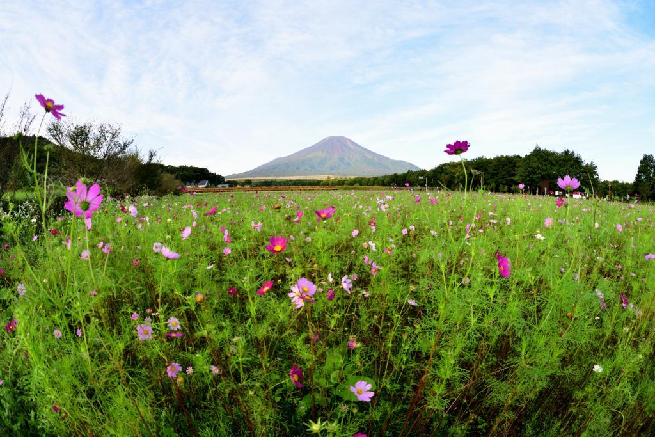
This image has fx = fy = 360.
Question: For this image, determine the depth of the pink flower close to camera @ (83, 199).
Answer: around 700 mm

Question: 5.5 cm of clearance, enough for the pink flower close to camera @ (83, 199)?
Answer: no

